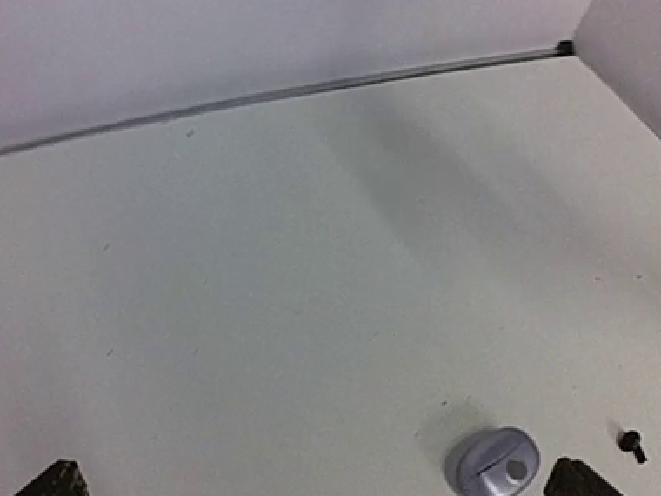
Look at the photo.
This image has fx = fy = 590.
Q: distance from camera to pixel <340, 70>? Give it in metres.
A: 0.637 metres
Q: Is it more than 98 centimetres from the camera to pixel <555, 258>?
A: No
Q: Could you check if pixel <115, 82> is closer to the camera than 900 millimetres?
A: Yes
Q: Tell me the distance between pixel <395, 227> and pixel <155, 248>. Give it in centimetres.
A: 20.7 centimetres
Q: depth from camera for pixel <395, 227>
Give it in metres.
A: 0.517 metres
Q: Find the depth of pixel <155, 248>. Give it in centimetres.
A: 44.3 centimetres
